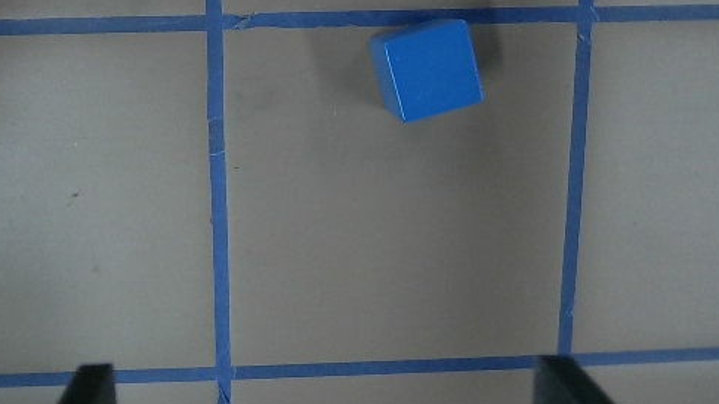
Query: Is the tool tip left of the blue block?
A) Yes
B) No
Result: A
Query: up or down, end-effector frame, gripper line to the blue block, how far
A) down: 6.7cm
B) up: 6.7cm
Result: B
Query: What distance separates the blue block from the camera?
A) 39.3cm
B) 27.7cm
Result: A
